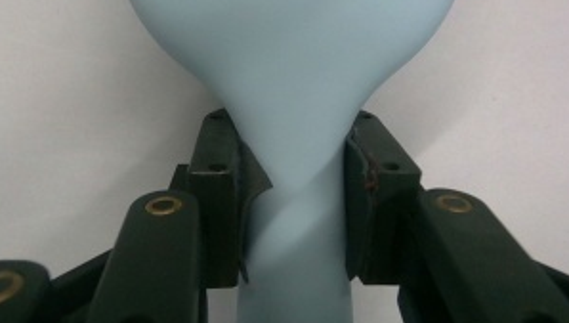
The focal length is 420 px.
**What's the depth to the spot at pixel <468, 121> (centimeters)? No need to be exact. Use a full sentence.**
Judging by eye, the spot at pixel <468, 121> is 13 cm from the camera.

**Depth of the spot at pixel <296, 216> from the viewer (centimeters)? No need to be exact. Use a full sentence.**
Seen from the camera, the spot at pixel <296, 216> lies at a depth of 8 cm.

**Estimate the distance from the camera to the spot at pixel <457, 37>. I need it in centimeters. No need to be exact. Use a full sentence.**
The spot at pixel <457, 37> is at a depth of 14 cm.

